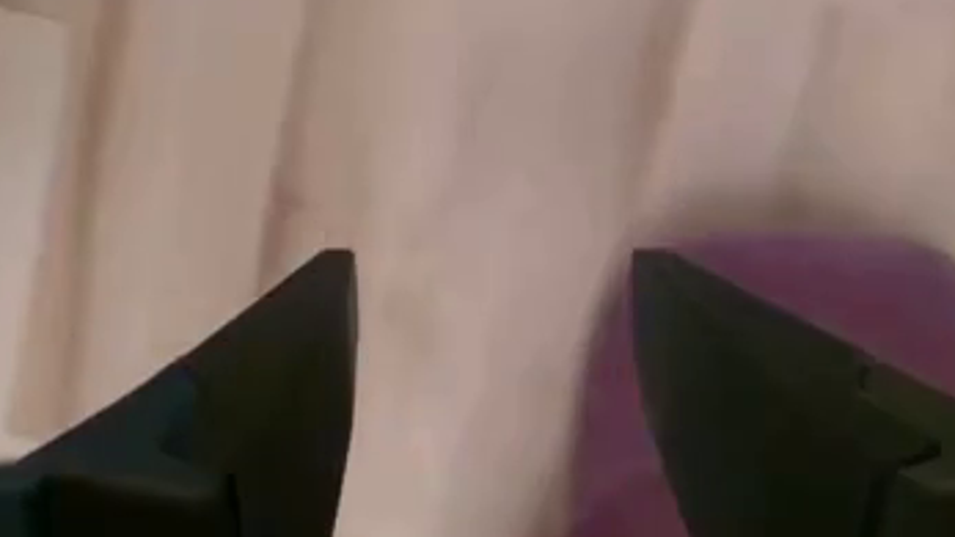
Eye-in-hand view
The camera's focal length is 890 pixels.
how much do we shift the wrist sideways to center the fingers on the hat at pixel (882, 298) Right: 14.3 centimetres.
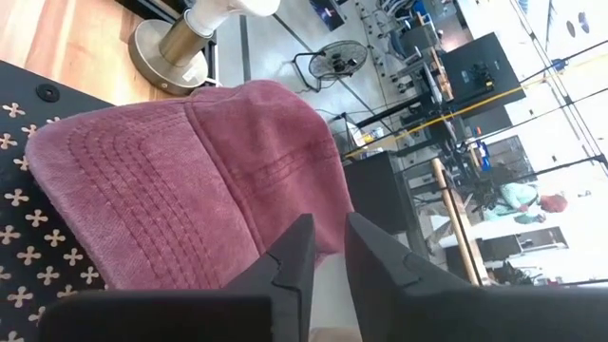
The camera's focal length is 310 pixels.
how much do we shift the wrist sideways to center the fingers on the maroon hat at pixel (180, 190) Left: 6.5 centimetres.
